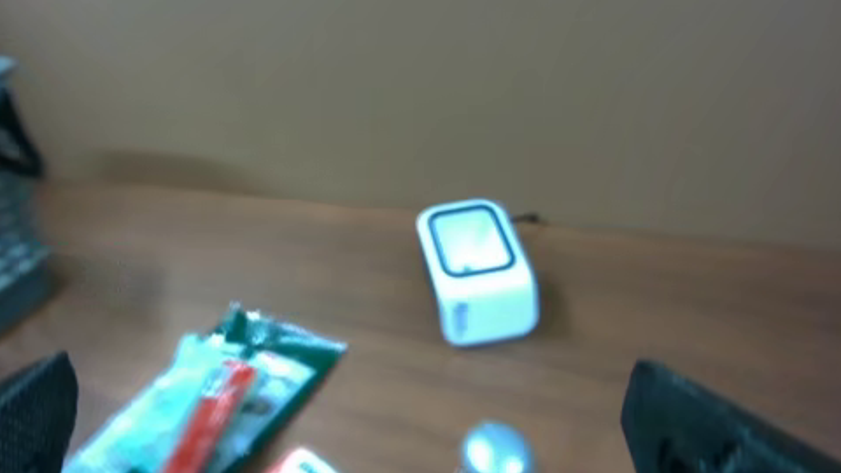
> How far forward until the jaws are level with the silver cap?
A. 401 millimeters B. 105 millimeters C. 205 millimeters D. 54 millimeters
B.
> In the tool frame, what's the up-or-down component of the offset to the silver cap from the tool axis?
A. 146 millimeters down B. 146 millimeters up
A.
> In order to align with the silver cap, should the arm translate left or right?
A. right B. left
A.
